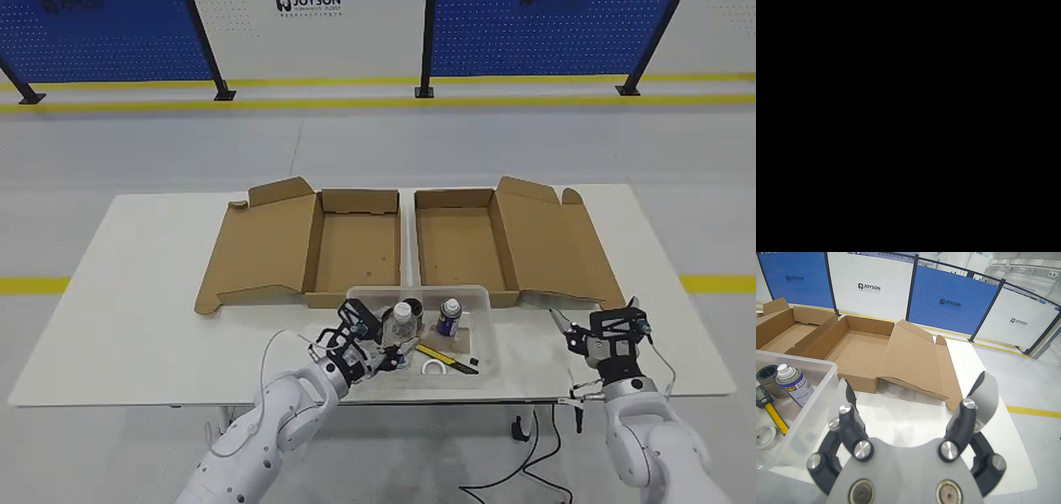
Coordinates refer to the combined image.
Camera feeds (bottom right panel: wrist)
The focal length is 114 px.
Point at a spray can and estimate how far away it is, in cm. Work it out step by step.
Position in the image: (795, 386)
Edges: (785, 391), (803, 374)
Size in the image = sqrt((803 - 785)^2 + (391 - 374)^2) = 25 px
Real size ≈ 4.8 cm
Depth = focal length * real size / size in the image = 114 * 4.8 / 25 = 21.9 cm
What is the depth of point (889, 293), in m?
2.03
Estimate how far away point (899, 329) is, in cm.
46.3
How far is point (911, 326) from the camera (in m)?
0.51
